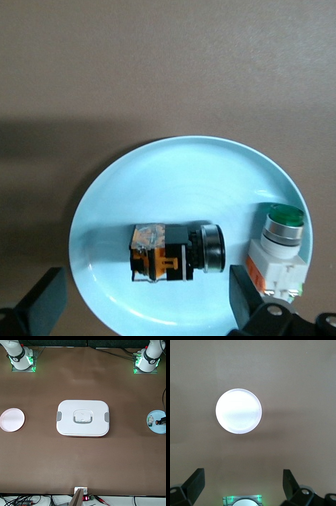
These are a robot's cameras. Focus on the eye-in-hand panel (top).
hand-cam up/down offset from the gripper axis to the light blue plate at 178,172: up 54 millimeters
the green cap at 280,254 distance from viewpoint: 198 millimeters
fingertip offset to the orange switch at 175,252: right 16 millimeters, then up 2 millimeters, then forward 26 millimeters
the green cap at 280,254 L-R distance from jaws: right 91 millimeters
required lateral move for the light blue plate at 178,172: right
the light blue plate at 178,172 offset from the fingertips along pointing direction: 49 millimeters
